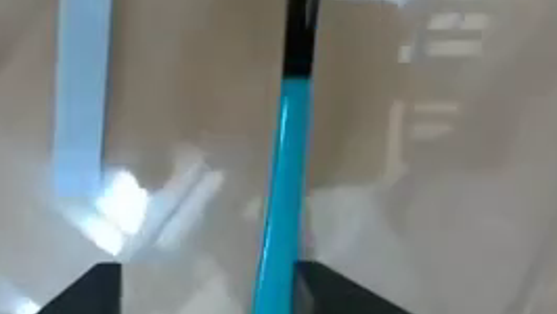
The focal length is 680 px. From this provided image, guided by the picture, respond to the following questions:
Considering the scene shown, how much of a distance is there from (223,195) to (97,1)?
44 millimetres

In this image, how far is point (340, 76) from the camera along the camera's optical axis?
12.8 cm

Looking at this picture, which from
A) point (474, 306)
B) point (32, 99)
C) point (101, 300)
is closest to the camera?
point (101, 300)

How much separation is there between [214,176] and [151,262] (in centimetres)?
2.3

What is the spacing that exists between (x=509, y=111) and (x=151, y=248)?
72mm

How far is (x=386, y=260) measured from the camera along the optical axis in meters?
0.14

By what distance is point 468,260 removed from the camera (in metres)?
0.14

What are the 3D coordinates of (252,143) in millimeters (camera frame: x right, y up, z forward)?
(-5, 3, 131)

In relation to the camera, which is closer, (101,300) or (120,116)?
(101,300)

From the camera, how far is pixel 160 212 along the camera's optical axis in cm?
13.5

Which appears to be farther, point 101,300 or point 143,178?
point 143,178

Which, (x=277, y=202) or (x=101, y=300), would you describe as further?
(x=277, y=202)

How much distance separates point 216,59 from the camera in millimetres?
125

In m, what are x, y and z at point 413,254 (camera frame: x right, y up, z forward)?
(0.026, -0.019, 0.141)

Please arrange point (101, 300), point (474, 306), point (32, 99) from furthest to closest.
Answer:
point (474, 306) > point (32, 99) > point (101, 300)

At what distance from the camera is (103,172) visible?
13.1 centimetres

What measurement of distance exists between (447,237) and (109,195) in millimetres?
67

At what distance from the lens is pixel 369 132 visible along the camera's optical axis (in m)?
0.13

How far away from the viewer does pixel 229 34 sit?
124mm

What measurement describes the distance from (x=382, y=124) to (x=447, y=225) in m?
0.03

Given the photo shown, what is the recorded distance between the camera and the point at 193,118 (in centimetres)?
12.9

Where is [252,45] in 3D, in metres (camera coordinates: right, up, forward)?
(-0.005, 0.020, 0.125)
